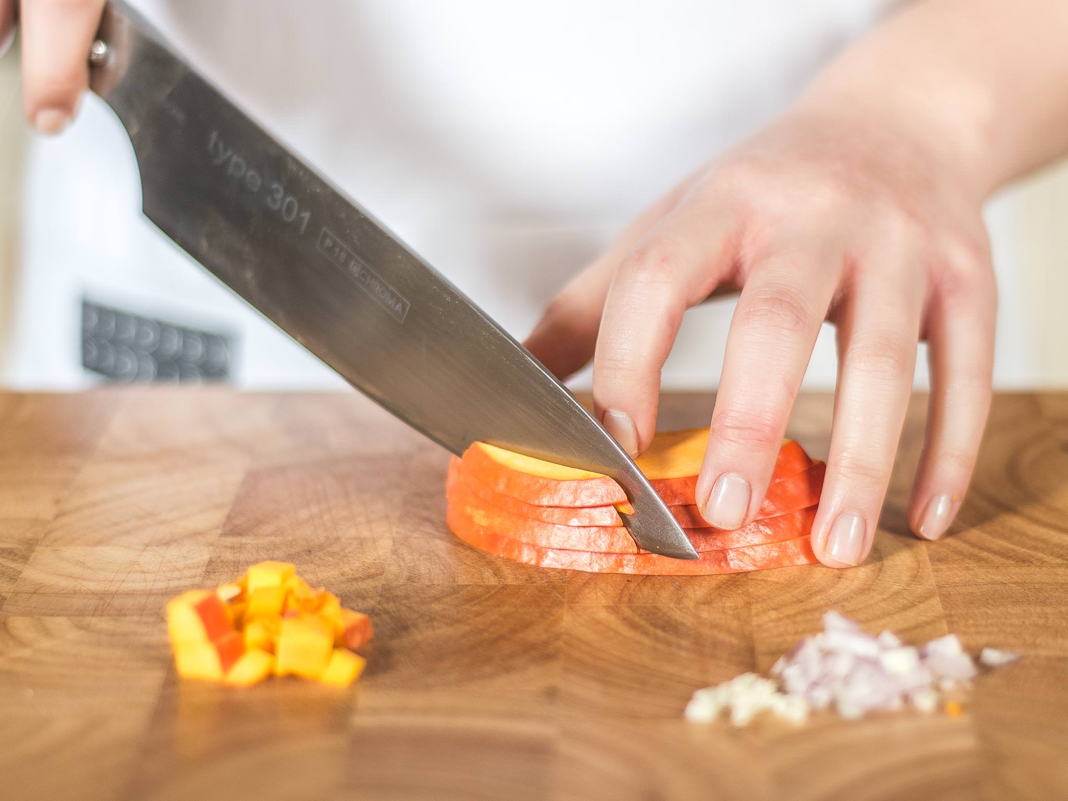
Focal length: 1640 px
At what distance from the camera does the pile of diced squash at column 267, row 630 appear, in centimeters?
Maybe 35.9 centimeters.
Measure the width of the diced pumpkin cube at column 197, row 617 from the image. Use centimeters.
I'd put it at 1.4 centimeters.
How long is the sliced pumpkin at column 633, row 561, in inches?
I make the sliced pumpkin at column 633, row 561 about 3.4 inches.
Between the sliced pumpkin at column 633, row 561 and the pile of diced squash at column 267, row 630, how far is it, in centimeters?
Best guess: 8.9 centimeters.
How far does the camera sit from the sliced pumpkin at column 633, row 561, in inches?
I'd estimate 15.4 inches.
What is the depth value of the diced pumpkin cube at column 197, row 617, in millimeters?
349 millimeters from the camera.
